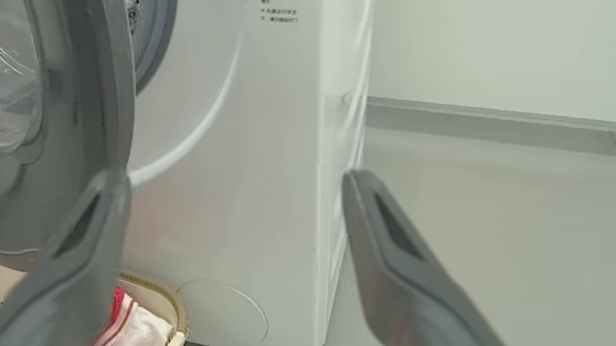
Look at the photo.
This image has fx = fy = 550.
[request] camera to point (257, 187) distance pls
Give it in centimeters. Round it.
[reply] Depth: 49cm.
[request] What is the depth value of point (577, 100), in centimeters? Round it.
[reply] Approximately 106cm.
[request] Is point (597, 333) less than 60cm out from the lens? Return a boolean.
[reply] false
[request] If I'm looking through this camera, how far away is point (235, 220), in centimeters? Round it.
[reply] Looks like 52cm.
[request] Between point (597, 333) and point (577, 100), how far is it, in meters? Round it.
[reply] They're about 0.48m apart.
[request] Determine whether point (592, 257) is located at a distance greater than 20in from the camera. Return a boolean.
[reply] true
